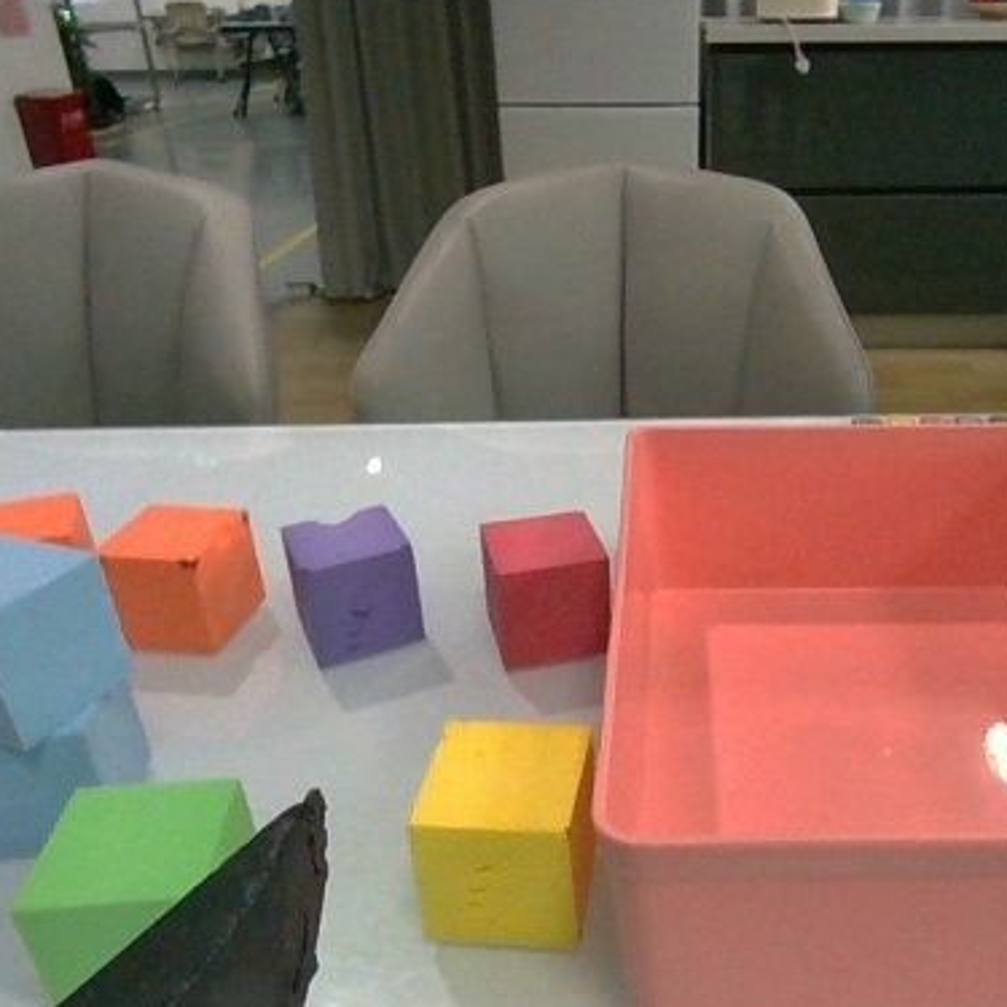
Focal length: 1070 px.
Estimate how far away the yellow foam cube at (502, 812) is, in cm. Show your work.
Actual span ≈ 8.5 cm
Edge pixels: (497, 945), (506, 722)
Apparent span = √((506 - 497)² + (945 - 722)²) = 223 px
Distance from the camera = focal length × actual span / apparent span = 1070 × 8.5 / 223 = 40.8 cm
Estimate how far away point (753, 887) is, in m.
0.325
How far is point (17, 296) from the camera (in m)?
1.070
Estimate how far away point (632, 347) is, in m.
1.080
